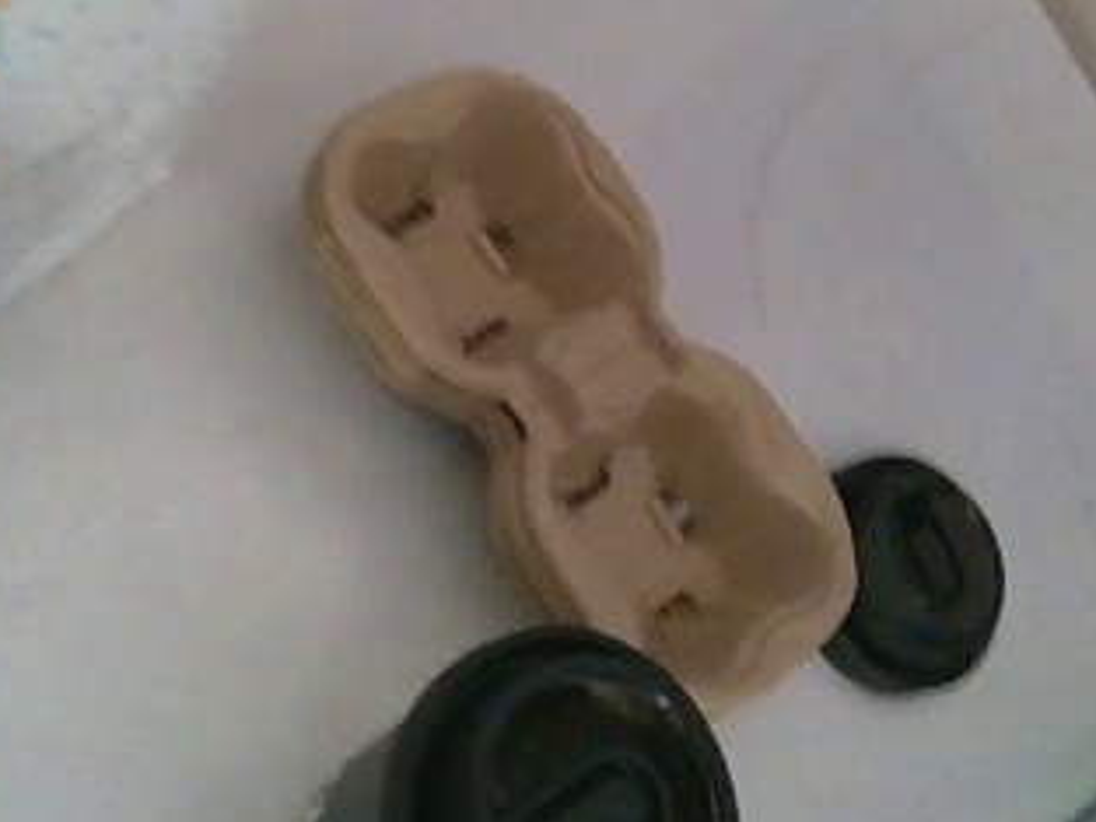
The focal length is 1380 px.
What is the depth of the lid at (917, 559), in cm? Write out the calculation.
Actual size ≈ 8.2 cm
Opposite edges: (910, 689), (923, 462)
Size in pixels = √((923 − 910)² + (689 − 462)²) = 227 px
Depth = focal length × actual size / size in pixels = 1380 × 8.2 / 227 = 49.9 cm
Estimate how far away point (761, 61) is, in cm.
62.8
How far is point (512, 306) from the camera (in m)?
0.47
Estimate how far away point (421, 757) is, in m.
0.29
